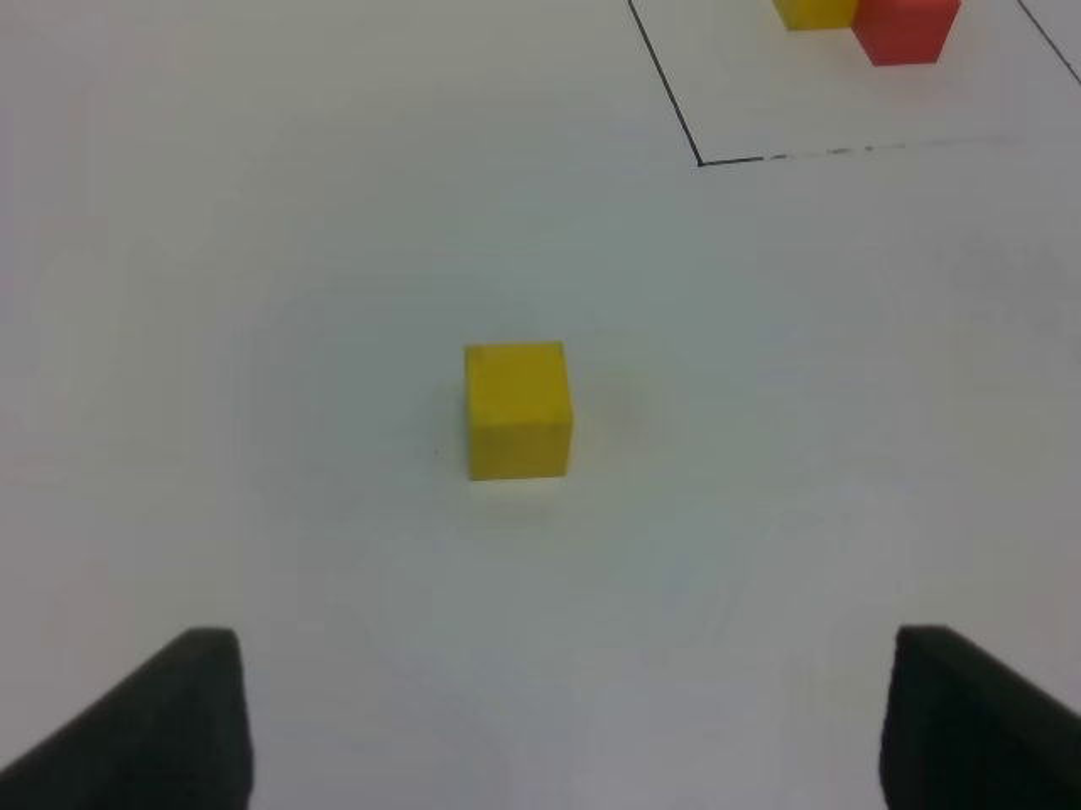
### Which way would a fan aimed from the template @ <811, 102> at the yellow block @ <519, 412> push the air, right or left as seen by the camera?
left

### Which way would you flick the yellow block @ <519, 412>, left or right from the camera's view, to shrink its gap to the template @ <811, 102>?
right

